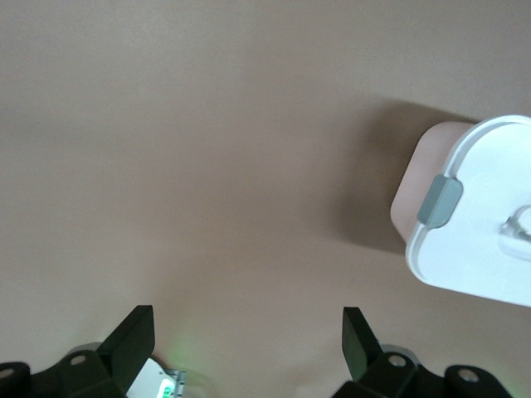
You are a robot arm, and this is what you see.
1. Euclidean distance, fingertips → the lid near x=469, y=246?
Approximately 37.2 cm.
